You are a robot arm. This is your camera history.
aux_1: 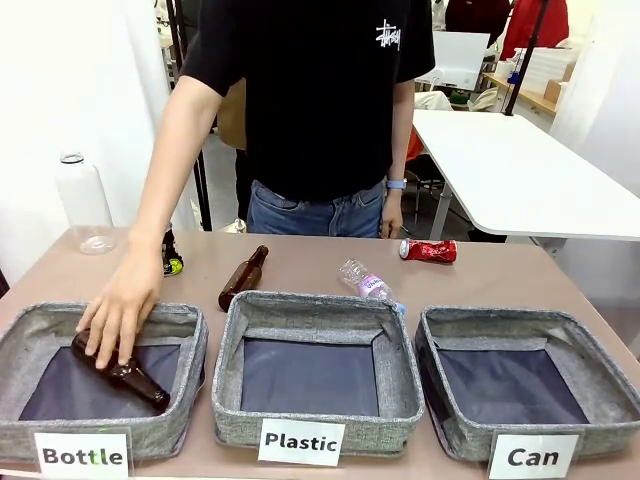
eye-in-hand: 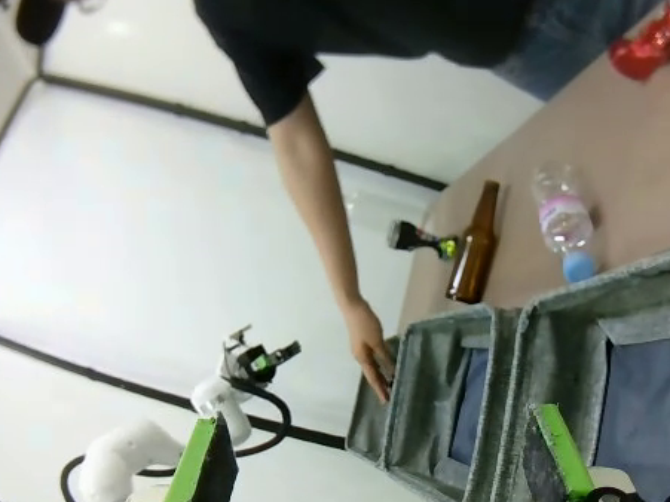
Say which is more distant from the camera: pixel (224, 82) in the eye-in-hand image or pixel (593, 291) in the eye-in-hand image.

pixel (224, 82) in the eye-in-hand image

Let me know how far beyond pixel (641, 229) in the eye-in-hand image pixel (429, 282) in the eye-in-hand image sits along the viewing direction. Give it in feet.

2.1

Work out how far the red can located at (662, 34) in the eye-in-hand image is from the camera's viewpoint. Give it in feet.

1.4

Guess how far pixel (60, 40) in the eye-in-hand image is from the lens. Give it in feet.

5.6

